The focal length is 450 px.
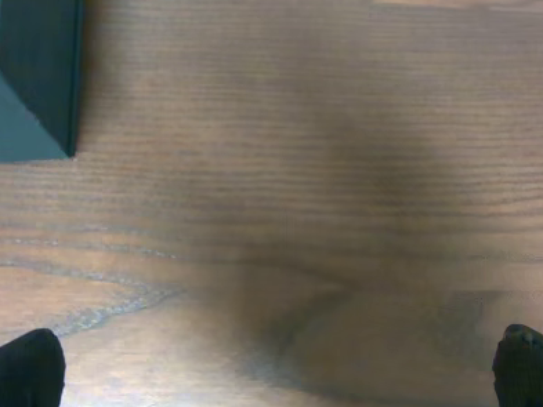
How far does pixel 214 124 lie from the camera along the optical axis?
0.242 m

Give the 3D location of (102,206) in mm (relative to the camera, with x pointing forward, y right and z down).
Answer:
(223, -84, 1)

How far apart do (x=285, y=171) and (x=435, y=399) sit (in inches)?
5.15

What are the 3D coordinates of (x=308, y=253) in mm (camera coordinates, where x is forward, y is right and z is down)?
(223, 19, 25)

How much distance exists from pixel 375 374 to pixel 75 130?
0.633 feet

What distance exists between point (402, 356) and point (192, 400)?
0.323 feet

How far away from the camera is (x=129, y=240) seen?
0.219 metres

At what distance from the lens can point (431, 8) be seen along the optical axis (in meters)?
0.280

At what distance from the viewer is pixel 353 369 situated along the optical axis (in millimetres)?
207

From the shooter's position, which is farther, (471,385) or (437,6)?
(437,6)

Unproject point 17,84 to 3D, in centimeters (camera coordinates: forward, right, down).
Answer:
(17.2, -9.8, -4.6)

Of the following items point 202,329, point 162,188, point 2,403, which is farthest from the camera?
point 162,188

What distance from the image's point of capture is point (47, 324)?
203 mm

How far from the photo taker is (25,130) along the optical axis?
7.74 inches

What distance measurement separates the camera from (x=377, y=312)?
21.6 cm

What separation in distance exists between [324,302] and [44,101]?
0.515ft

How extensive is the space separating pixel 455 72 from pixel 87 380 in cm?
25.6

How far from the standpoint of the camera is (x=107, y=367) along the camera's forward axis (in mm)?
200

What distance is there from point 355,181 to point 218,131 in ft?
0.255

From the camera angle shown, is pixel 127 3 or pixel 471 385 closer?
pixel 471 385

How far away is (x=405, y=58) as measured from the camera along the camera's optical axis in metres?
0.266

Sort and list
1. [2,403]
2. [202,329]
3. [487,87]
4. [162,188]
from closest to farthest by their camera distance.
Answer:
[2,403] < [202,329] < [162,188] < [487,87]

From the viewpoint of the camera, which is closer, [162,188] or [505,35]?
[162,188]
